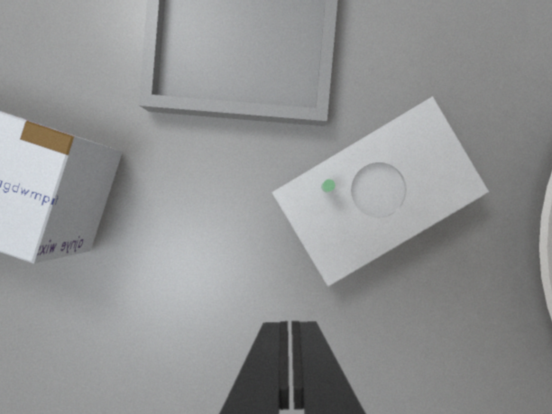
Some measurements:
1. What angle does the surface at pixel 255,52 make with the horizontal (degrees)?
0 deg
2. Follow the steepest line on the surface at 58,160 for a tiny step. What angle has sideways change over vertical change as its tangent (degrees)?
89 deg
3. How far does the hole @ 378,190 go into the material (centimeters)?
0.4cm
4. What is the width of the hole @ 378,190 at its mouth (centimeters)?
2.5cm
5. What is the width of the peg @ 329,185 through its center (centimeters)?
0.5cm
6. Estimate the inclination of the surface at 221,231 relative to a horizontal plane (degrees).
0 deg
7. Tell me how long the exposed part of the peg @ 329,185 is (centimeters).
1.4cm
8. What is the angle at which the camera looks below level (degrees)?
87 deg
